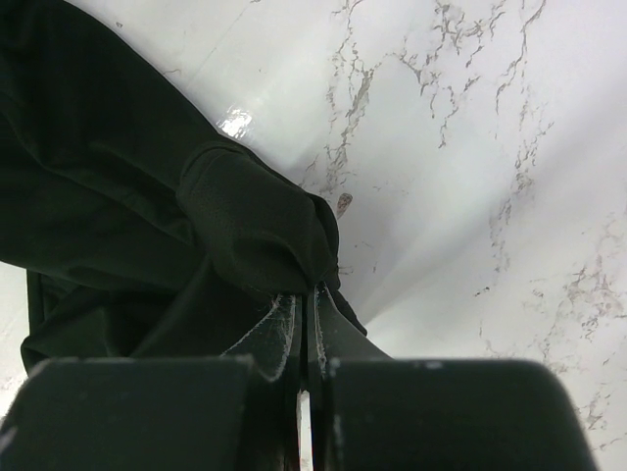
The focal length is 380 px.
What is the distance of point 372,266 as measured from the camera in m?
0.22

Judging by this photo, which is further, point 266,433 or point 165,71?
point 165,71

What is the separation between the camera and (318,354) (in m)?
0.08

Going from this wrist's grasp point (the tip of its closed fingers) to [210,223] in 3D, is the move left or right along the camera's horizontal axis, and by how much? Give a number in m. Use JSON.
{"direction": "left", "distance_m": 0.034}

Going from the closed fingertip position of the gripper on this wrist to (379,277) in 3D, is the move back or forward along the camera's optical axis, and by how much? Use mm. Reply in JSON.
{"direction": "forward", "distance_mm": 74}

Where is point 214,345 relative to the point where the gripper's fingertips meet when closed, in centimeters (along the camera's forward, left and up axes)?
(3.6, 4.5, -3.2)

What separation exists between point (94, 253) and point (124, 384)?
8.30 inches

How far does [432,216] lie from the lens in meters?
0.21

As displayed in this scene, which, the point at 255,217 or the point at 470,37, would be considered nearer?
the point at 255,217

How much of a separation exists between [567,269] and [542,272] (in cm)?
1.3

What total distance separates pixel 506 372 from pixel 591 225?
218 mm

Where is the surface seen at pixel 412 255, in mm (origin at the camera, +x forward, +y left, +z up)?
(219, -58, -11)

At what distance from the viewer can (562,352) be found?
21.7 cm

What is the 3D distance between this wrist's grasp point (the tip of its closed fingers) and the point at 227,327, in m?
0.06

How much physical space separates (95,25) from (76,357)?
18.5cm

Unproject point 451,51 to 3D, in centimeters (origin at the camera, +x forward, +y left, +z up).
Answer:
(19.9, -7.3, 9.7)

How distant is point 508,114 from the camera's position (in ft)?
0.66

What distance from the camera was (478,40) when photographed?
0.645 feet

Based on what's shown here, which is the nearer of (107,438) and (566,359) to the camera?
(107,438)

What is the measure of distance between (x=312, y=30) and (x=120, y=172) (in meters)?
0.13

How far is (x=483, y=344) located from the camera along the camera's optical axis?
0.22 meters

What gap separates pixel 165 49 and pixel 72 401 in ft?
0.75

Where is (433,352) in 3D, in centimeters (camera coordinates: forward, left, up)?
(22.7, -7.2, -6.9)

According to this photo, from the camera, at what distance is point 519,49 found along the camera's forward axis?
0.20 m

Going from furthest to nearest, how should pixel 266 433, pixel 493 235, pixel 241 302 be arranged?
pixel 493 235, pixel 241 302, pixel 266 433

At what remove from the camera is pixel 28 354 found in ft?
0.69

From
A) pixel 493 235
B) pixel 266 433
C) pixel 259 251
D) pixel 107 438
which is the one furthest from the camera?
pixel 493 235
